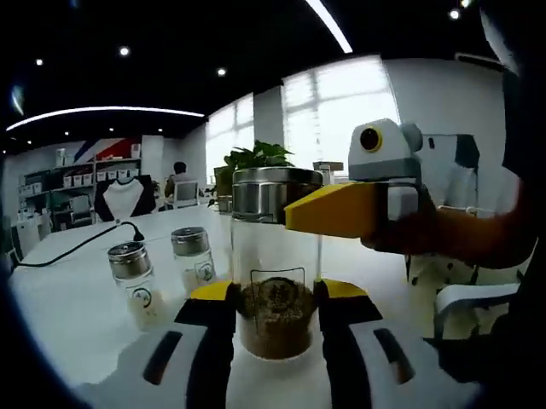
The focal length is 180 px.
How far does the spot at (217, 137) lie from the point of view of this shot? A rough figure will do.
Its depth is about 373 cm.
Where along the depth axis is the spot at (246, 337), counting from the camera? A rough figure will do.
Its depth is about 9 cm.
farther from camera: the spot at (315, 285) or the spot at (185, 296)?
The more distant is the spot at (185, 296).
